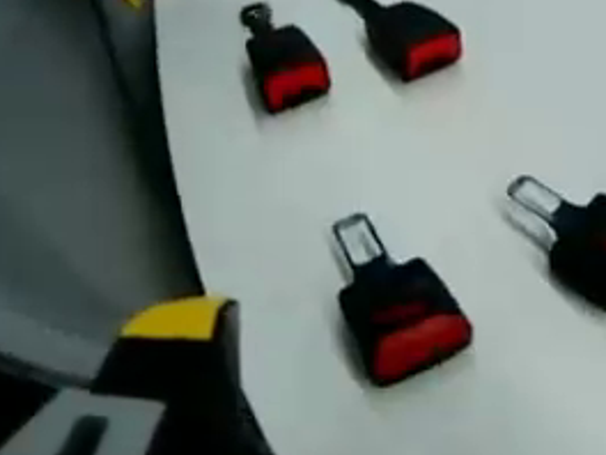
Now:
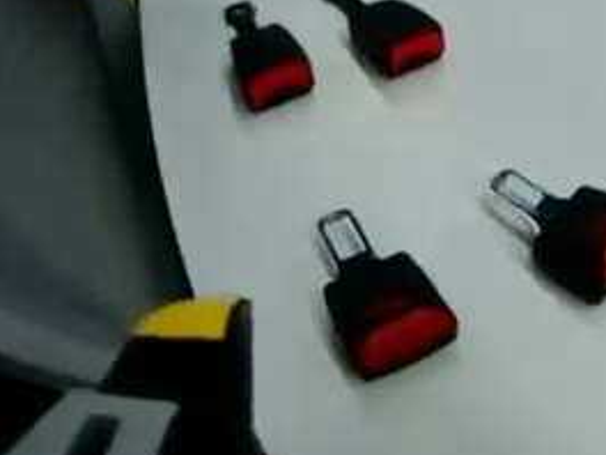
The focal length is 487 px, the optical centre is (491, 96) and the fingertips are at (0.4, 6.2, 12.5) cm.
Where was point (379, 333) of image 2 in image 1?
[393, 339]
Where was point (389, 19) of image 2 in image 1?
[405, 22]
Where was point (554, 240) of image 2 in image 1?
[571, 246]
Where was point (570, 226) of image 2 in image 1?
[587, 233]
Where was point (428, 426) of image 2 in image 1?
[440, 434]
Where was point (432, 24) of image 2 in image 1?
[450, 27]
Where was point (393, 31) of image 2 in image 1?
[410, 34]
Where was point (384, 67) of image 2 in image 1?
[401, 70]
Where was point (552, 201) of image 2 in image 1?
[568, 207]
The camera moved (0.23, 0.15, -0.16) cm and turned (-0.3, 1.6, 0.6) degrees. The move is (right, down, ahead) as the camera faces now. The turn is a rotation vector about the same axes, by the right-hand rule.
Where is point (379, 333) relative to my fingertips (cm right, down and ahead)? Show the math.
In image 1: (393, 339)
Lens distortion: too large to triangulate
Depth by eye ~ 18.1 cm
Right of the camera ~ -4.6 cm
Down from the camera ~ 9.8 cm
Offset = (right, down, depth) - fingertips = (-4.6, 9.8, 18.1) - (0.4, 6.2, 12.5) = (-5.0, 3.6, 5.6) cm
Between the fingers? no
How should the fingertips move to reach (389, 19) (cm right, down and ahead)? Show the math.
In image 1: (405, 22)
Lens distortion: small
Corrected for the turn = (405, 22) rotated by (0.3, -1.6, -0.6) degrees = (390, 20)
Disparity in x = 390 - 389 = 1 px, too small to triangulate
Depth by eye ~ 34.6 cm
Right of the camera ~ -7.5 cm
Down from the camera ~ -5.6 cm
Offset = (right, down, depth) - fingertips = (-7.5, -5.6, 34.6) - (0.4, 6.2, 12.5) = (-7.9, -11.8, 22.1) cm
Between the fingers? no
